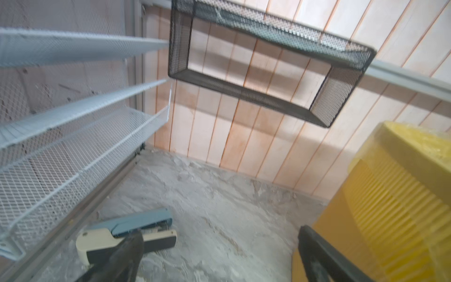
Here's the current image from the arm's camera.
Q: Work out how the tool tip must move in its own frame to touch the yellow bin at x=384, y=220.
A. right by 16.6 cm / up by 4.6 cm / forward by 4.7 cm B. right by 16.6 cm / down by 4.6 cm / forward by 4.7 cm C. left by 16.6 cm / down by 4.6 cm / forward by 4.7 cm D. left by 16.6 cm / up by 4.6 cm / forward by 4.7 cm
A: B.
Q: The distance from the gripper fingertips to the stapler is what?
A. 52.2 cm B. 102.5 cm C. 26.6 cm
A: C.
